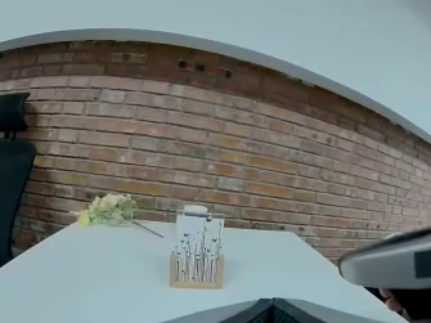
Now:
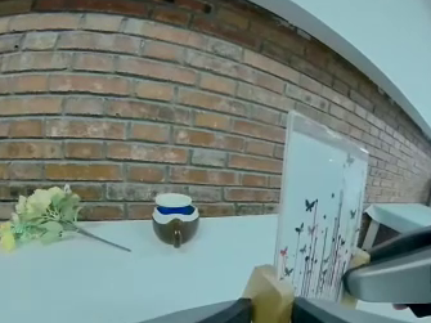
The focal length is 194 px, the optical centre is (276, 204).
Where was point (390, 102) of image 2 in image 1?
[405, 131]
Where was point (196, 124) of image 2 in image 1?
[221, 159]
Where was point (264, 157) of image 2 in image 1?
[275, 185]
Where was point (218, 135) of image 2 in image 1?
[237, 168]
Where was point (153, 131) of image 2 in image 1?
[191, 164]
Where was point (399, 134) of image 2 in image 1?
[420, 162]
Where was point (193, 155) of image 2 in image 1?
[219, 181]
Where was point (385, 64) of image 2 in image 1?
[387, 98]
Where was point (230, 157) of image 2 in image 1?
[247, 184]
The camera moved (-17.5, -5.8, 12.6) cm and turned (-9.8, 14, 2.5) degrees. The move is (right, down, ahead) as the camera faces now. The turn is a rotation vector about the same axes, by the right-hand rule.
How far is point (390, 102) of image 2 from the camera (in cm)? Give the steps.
Match in image 1: (405, 131)
Lens distortion: too large to triangulate
Depth by eye ≈ 104.3 cm
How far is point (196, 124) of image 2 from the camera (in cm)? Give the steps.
Match in image 1: (221, 159)
Lens distortion: too large to triangulate
Depth by eye ≈ 53.5 cm
